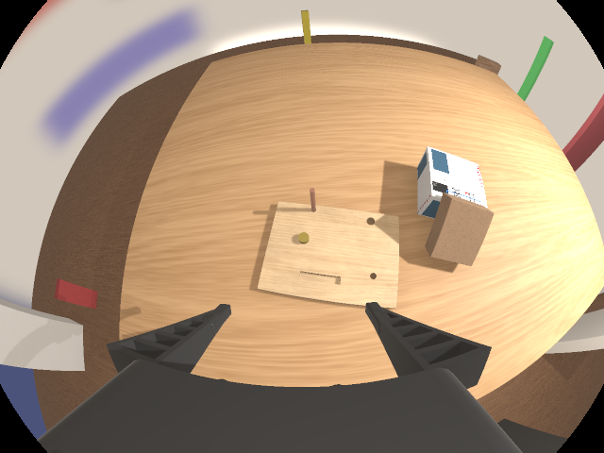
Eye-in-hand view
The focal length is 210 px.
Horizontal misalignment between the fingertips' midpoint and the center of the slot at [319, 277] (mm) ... 49
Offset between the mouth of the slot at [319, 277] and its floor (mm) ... 5
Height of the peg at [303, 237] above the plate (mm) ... 7
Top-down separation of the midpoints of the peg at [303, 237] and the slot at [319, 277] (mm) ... 59
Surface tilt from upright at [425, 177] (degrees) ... 0
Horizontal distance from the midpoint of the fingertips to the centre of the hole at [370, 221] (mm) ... 155
